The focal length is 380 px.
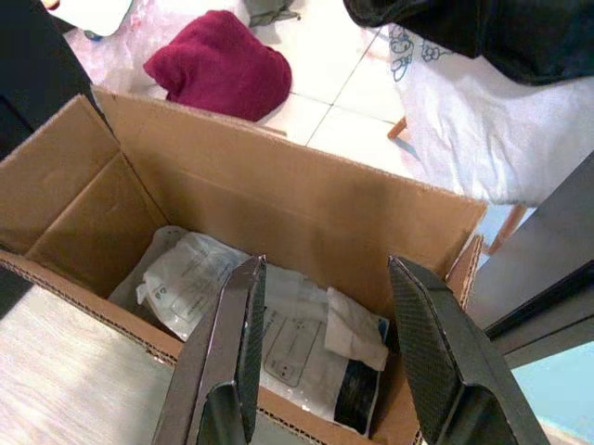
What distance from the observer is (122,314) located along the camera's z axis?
0.894 feet

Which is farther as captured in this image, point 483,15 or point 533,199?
point 533,199

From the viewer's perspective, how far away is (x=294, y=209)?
0.402m

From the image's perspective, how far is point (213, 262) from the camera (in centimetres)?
56.0

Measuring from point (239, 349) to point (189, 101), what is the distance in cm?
88.7

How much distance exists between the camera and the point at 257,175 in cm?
38.6

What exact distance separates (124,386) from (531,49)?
0.728 m

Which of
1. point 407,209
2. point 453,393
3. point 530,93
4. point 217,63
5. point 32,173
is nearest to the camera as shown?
point 453,393

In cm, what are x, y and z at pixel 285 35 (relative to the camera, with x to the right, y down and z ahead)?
(-3.5, -55.8, 114.4)

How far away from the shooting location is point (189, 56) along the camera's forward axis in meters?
0.826

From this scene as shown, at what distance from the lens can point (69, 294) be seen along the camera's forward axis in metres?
0.284

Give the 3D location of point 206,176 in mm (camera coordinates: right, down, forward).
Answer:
(-103, -48, 430)

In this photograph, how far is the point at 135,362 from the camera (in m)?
0.636

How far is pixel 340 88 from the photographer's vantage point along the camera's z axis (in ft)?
3.293

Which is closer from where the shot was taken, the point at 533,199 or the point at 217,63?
the point at 533,199

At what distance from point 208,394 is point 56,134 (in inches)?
16.27

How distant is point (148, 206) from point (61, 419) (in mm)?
371

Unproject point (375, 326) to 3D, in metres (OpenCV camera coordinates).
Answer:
(0.112, 0.155, 0.537)

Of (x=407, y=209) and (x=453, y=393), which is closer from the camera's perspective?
(x=453, y=393)

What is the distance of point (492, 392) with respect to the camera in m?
0.065

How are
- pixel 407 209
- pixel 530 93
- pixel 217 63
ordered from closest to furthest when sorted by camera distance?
pixel 407 209
pixel 530 93
pixel 217 63

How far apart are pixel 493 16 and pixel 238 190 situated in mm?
321

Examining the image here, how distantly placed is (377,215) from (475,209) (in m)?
0.085
